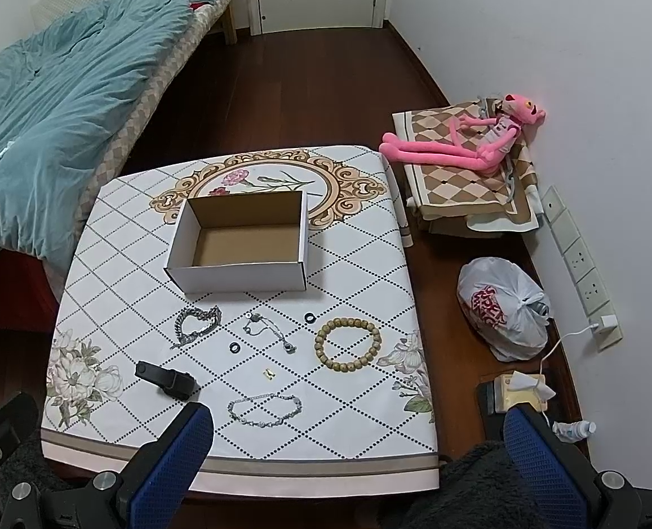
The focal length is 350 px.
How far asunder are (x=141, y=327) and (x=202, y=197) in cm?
20.3

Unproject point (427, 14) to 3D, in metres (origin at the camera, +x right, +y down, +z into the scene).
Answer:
(0.465, -1.288, 1.370)

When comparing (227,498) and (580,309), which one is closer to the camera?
(227,498)

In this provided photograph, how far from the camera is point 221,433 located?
1.199ft

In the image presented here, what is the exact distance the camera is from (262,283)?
1.471ft

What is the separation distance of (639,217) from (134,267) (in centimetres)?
92.4

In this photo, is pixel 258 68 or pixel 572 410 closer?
pixel 572 410

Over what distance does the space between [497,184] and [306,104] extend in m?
0.97

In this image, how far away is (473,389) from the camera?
0.80m

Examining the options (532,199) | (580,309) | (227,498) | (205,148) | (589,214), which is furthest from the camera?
(205,148)

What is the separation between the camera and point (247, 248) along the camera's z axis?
50.4cm

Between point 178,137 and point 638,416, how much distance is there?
73.18 inches

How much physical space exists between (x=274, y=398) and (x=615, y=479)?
38.0 cm

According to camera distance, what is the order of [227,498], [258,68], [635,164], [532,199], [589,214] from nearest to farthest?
[227,498] → [635,164] → [589,214] → [532,199] → [258,68]

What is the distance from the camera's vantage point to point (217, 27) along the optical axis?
1.95 meters

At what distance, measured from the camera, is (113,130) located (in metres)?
0.68

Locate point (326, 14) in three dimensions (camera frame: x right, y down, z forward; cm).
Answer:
(-4.6, -178.8, 199.9)

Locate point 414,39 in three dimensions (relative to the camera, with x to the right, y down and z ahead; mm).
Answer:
(458, -1303, 1635)

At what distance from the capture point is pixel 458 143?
3.162ft

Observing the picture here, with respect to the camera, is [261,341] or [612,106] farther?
[612,106]

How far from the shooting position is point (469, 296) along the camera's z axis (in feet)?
2.67

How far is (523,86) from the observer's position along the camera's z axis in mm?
803

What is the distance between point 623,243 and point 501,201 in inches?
15.11
